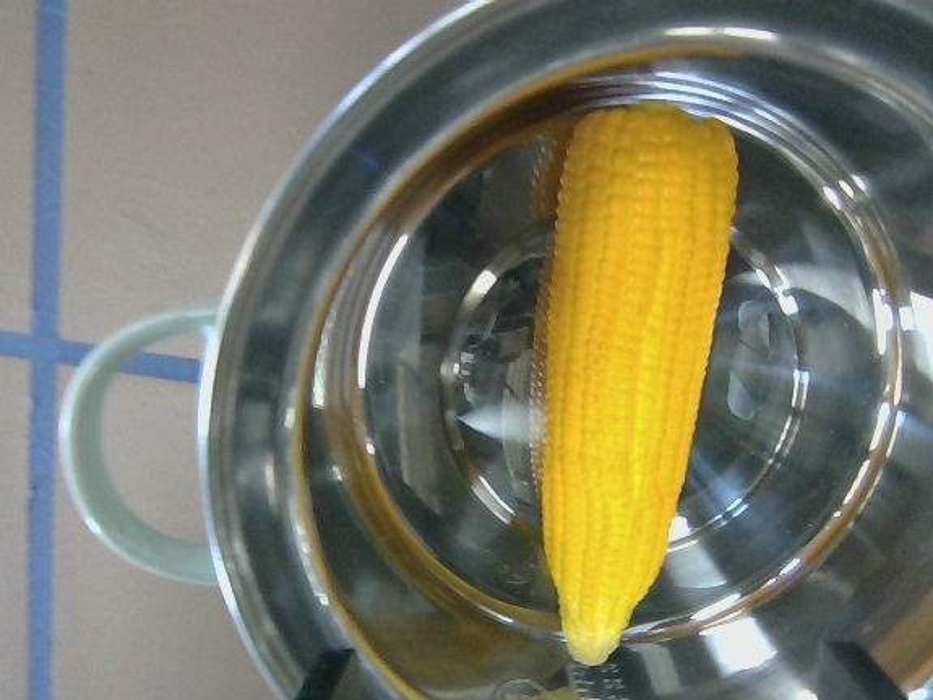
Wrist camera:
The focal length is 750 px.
<question>Which side of the fingers is the corn at column 646, row 190 on, and how far over in centimeters?</question>
<answer>Right by 2.1 cm</answer>
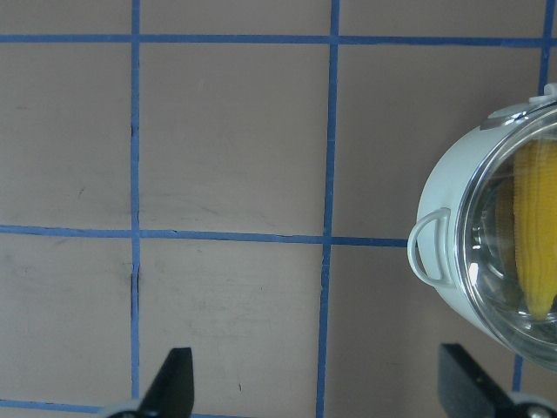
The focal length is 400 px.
<question>Which side of the fingers is the lid at column 506, row 237 on, and how far over in centimeters?</question>
<answer>Right by 22.6 cm</answer>
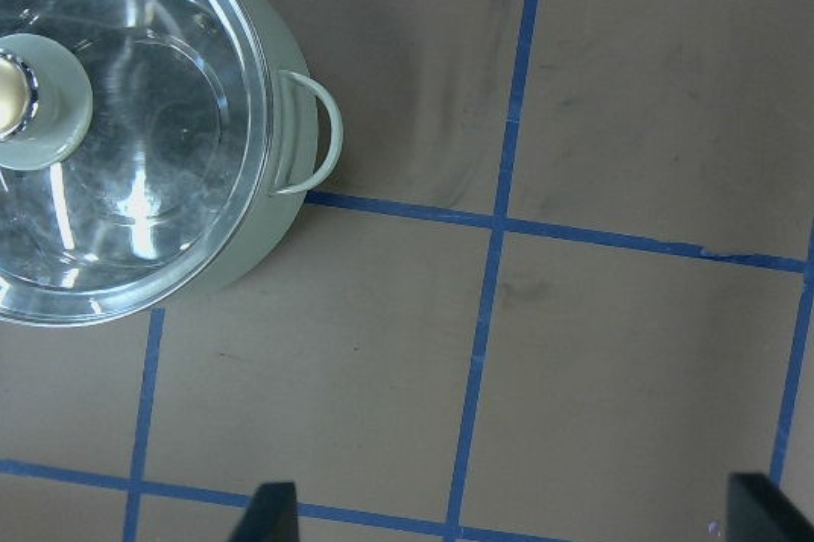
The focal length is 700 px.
<question>Which side of the fingers is the lid at column 119, row 119 on, and how far over in centimeters?</question>
<answer>Left by 19.8 cm</answer>
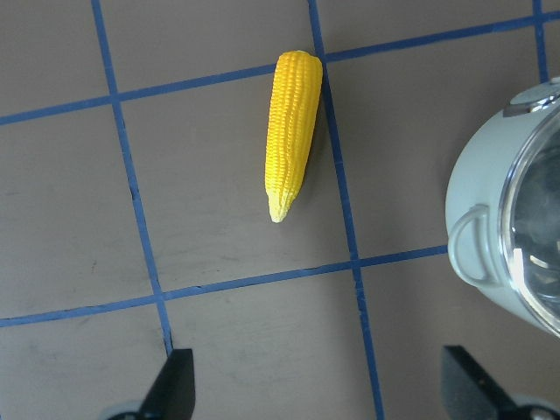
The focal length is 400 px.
<question>Which side of the fingers is the lid at column 529, row 227 on, and how far over in centimeters?</question>
<answer>Right by 24.0 cm</answer>
